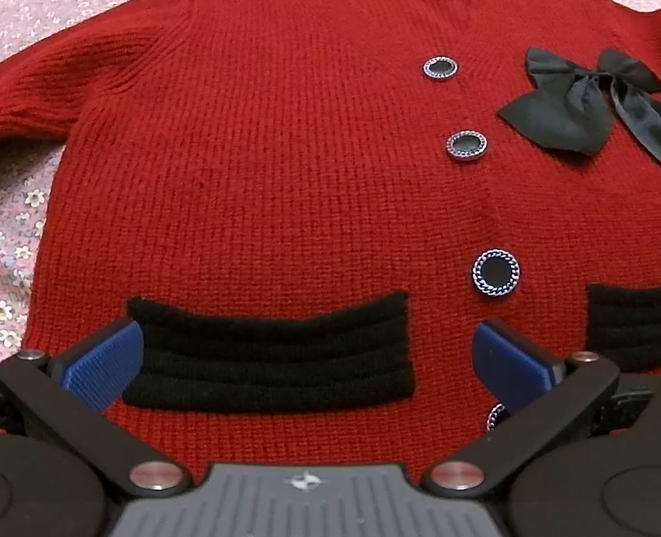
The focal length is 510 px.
red knit cardigan pixel: (268, 159)
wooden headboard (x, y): Not in view.
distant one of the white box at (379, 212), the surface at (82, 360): No white box in view.
